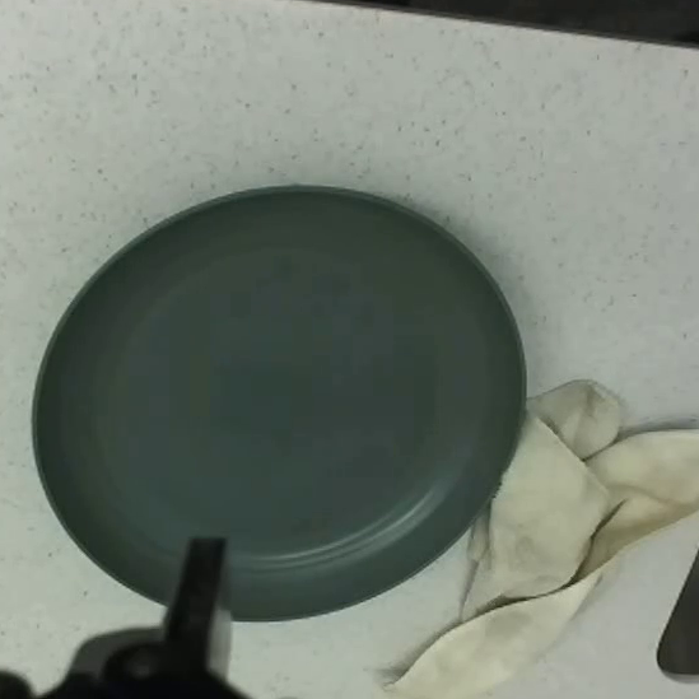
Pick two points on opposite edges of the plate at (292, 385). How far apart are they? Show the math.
Physical size: about 24.8 cm
Opposite edges: (47, 347), (510, 456)
Size in pixels = sqrt((510 - 47)^2 + (456 - 347)^2) = 476 px
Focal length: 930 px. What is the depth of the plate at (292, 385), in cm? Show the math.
Distance from the camera = focal length * physical size / size in pixels = 930 * 24.8 / 476 = 48.5 cm
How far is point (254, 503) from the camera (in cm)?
52.7
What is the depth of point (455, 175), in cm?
45.3
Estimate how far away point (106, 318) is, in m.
0.45
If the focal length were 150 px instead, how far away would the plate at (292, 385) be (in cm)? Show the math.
Distance from the camera = focal length * physical size / size in pixels = 150 * 24.8 / 476 = 7.8 cm
